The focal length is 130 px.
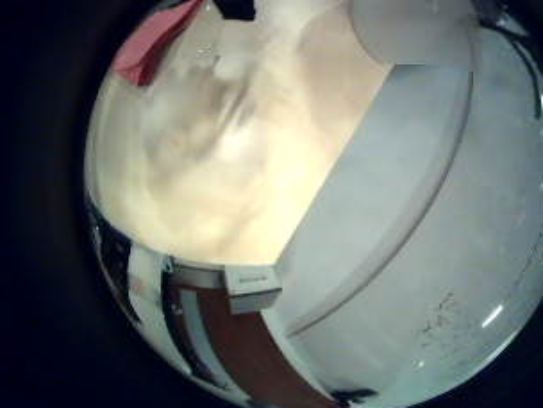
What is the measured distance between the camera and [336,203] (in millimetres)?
696

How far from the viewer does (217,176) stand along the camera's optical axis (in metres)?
0.201

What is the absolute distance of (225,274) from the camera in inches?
38.52

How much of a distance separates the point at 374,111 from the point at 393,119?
0.459 ft

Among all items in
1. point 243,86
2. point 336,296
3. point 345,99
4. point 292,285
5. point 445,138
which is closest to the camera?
point 243,86

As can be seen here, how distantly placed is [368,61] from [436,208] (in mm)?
580

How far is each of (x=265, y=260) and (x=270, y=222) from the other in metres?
0.133

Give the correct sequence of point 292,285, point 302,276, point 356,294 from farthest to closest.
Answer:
point 292,285
point 302,276
point 356,294

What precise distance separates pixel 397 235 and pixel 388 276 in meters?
0.203

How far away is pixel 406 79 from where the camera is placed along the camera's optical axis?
0.854ft

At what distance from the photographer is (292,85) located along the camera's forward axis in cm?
13.9

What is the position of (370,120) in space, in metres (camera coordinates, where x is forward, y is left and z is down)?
(0.501, -0.520, -0.457)

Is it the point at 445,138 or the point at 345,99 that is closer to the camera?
the point at 345,99

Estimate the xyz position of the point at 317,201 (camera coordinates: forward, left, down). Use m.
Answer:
(0.829, -0.284, -0.011)

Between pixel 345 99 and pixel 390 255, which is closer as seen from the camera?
pixel 345 99

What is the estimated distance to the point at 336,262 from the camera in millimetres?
684

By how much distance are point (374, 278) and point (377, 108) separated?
0.930 m

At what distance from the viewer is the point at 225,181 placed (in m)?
0.209

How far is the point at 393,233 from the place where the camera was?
16.74 inches

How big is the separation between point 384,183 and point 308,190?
0.485 metres

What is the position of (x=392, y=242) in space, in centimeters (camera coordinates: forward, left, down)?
(43.0, -50.0, 20.5)

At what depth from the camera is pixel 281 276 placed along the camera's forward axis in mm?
1134

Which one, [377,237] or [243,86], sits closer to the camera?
[243,86]
